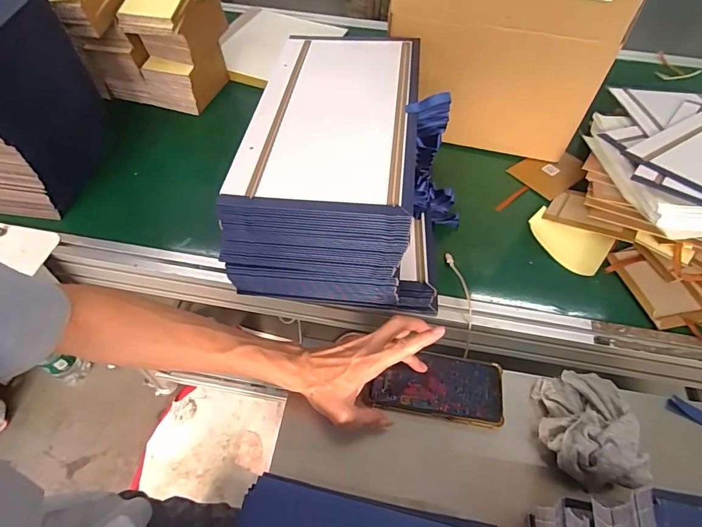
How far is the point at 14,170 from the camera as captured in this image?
626mm

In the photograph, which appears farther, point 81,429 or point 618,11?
point 81,429

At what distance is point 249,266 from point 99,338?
0.171 metres

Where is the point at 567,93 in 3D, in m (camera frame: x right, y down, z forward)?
(0.361, -0.283, 0.700)

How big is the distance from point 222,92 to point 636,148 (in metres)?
0.817

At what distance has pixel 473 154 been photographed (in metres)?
0.836

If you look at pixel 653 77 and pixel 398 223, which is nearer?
pixel 398 223

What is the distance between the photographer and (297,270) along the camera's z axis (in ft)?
1.660

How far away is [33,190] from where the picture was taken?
2.151ft

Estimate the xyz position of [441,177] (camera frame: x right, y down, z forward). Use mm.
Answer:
(166, -158, 769)

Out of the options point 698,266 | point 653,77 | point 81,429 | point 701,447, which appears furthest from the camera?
point 81,429

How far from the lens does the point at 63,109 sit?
68.8 centimetres

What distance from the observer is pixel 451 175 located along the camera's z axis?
0.779m

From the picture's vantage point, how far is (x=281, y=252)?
0.491m

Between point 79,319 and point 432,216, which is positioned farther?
point 432,216

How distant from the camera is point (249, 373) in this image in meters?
0.461

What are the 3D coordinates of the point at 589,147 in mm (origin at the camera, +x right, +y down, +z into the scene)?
(441, -214, 776)

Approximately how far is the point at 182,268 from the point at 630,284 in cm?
69.7

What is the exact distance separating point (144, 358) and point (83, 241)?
13.57 inches

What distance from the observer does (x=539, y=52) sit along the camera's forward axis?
665mm

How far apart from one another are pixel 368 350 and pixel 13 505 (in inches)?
12.83

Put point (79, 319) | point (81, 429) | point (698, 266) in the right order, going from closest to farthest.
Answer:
1. point (79, 319)
2. point (698, 266)
3. point (81, 429)

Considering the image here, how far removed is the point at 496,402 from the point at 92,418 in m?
1.156
